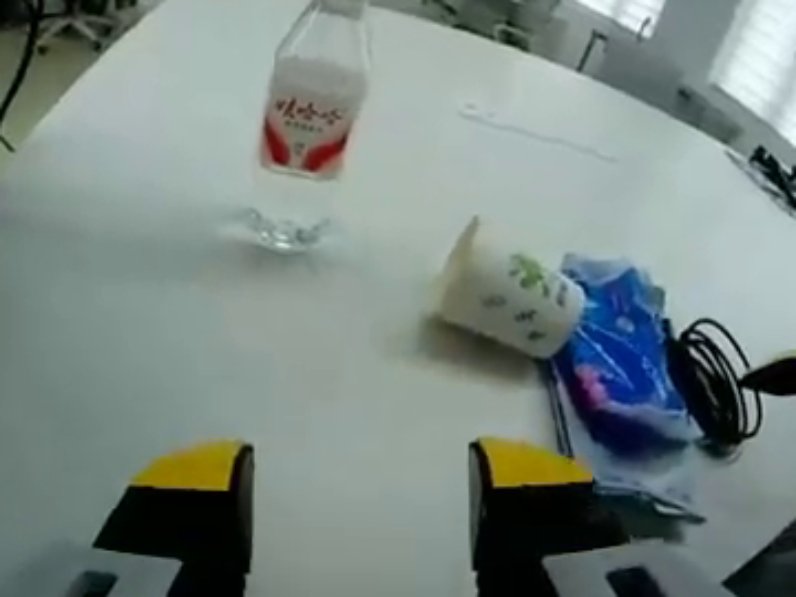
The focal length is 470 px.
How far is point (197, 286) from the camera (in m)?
0.260
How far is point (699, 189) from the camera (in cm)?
73.8
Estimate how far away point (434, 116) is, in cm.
55.6
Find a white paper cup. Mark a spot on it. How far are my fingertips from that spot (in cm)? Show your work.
Where the fingertips would meet: pixel (351, 422), depth ~ 12.4 cm
White paper cup: pixel (500, 292), depth ~ 24.9 cm
Forward = object depth - fingertip depth = 24.9 - 12.4 = 12.5 cm
Right of the fingertips ~ 8.0 cm
Down from the fingertips ~ -2.2 cm
Straight-line distance = sqrt(forward**2 + right**2 + down**2) = sqrt(12.5**2 + 8.0**2 + (-2.2)**2) = 15.0 cm
